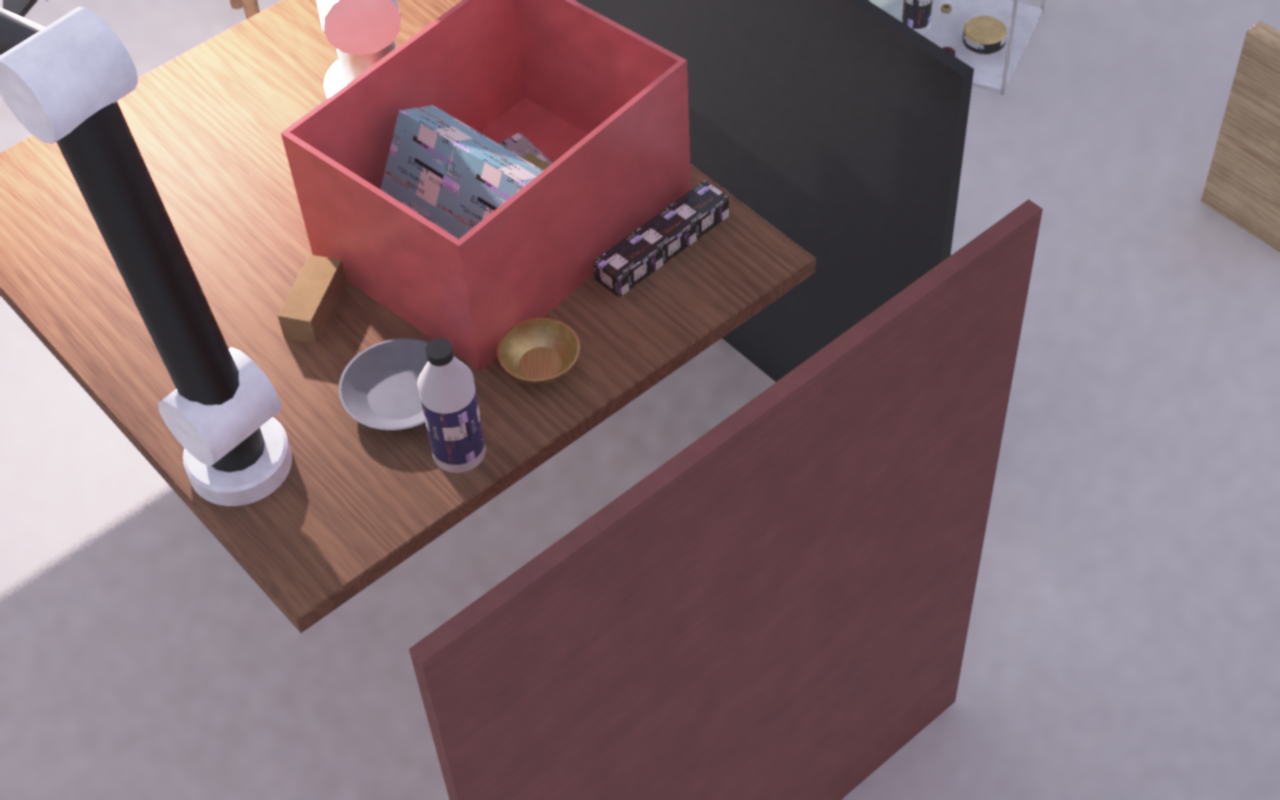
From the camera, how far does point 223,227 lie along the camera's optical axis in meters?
2.43

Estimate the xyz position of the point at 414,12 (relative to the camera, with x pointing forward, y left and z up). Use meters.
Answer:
(2.688, 0.328, 0.563)

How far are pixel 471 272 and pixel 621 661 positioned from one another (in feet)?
1.65

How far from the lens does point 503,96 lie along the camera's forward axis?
8.260 ft

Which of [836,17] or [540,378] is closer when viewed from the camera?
[540,378]

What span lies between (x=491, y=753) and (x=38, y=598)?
1383mm

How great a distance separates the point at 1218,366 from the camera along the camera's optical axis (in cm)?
314.1

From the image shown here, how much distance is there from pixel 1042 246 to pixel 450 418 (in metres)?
1.59

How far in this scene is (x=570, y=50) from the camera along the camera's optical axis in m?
2.41

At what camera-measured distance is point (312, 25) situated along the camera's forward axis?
268.0 cm

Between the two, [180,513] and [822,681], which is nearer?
[822,681]

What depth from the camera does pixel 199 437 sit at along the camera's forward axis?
204.2cm

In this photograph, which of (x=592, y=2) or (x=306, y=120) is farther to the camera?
(x=592, y=2)

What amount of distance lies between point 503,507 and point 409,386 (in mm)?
807

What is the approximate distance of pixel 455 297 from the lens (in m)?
2.17

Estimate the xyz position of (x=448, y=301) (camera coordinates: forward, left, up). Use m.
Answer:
(2.193, 0.227, 0.117)

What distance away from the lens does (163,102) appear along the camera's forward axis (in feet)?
8.49
